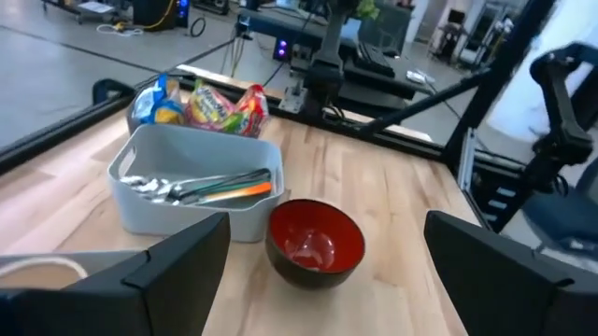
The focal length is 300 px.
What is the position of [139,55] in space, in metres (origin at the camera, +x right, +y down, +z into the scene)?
(-1.759, -1.256, 3.263)

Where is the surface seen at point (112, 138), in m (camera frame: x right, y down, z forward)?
(-0.316, -0.054, 0.502)

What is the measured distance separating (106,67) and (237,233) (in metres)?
3.184

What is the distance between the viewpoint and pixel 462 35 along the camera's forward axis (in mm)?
4551

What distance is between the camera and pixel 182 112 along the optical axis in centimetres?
47.8

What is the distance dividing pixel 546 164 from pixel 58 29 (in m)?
4.390

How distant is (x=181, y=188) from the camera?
0.403 meters

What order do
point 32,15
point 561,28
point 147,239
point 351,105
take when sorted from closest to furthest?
point 147,239
point 351,105
point 561,28
point 32,15

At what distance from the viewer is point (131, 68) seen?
2.935 meters

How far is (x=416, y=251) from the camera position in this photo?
45.6 centimetres

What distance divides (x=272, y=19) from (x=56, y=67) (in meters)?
2.478

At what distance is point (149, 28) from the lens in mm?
4138

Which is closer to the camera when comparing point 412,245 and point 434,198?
point 412,245

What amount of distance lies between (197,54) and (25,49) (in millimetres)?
1624

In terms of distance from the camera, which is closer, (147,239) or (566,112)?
(147,239)

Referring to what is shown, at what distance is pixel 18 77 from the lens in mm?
2261

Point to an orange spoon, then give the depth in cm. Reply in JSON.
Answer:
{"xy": [245, 190], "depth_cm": 42.7}

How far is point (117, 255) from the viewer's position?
0.800ft
